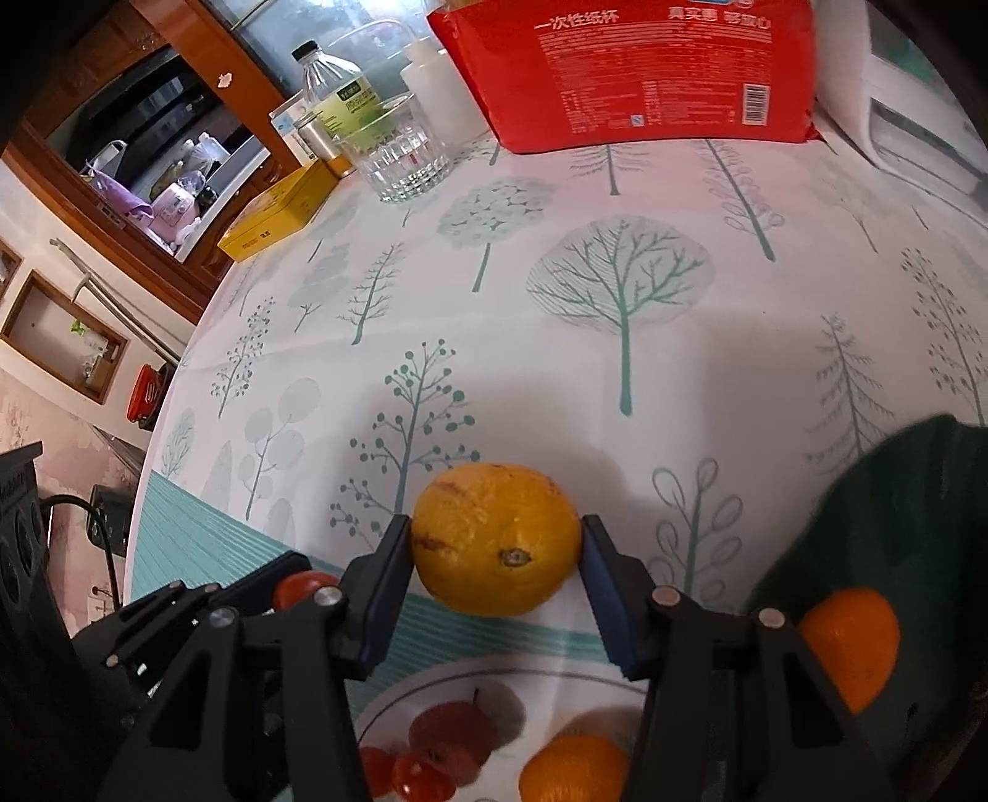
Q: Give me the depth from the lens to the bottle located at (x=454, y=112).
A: 27.0 cm
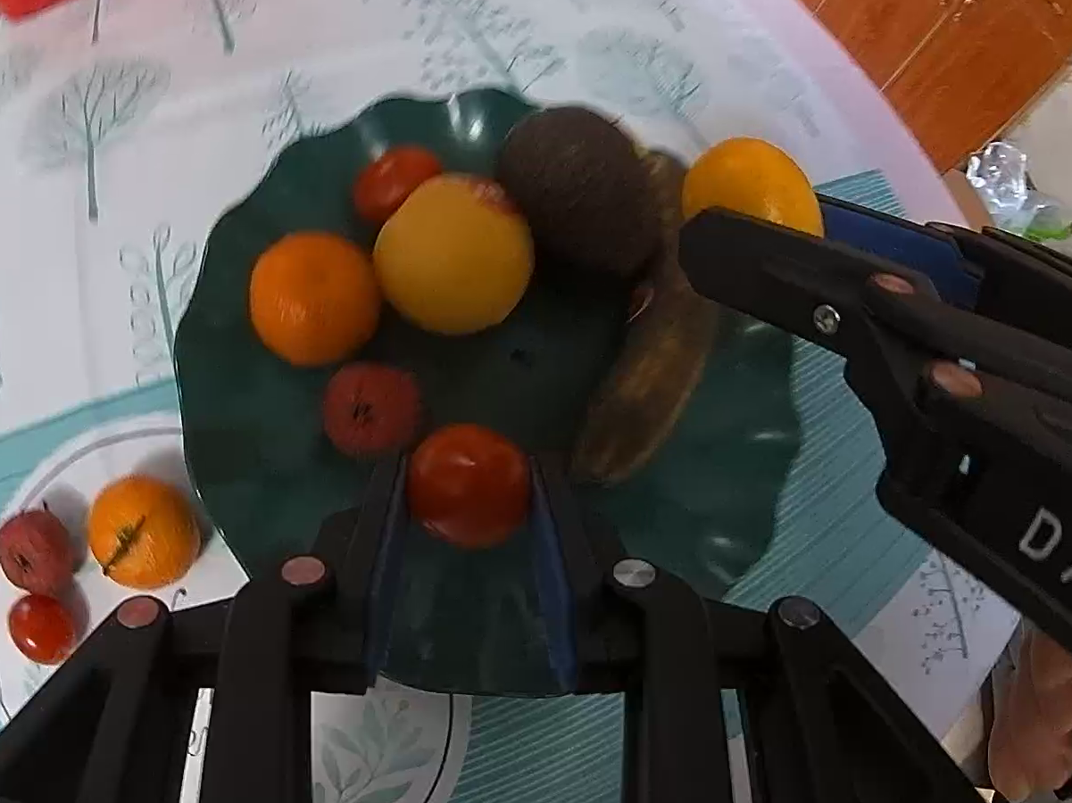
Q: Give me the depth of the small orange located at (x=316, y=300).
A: 17.2 cm
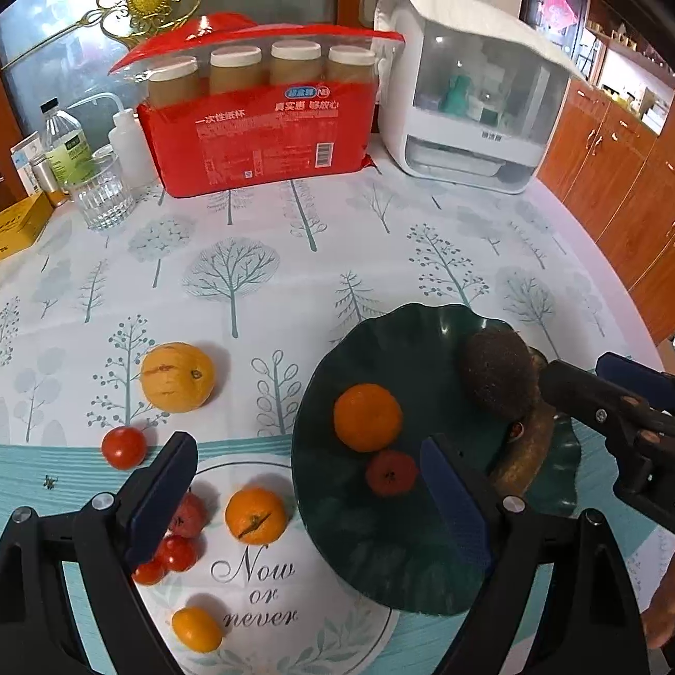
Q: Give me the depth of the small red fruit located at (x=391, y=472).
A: 18.5 cm
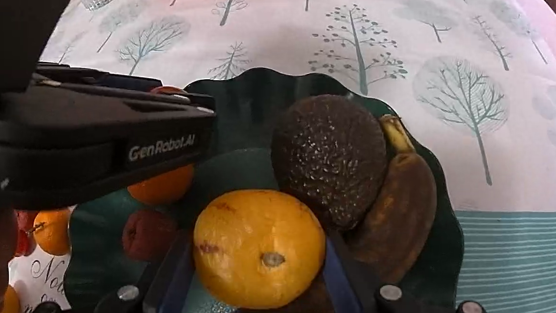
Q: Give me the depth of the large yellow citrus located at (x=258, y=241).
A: 10.0 cm
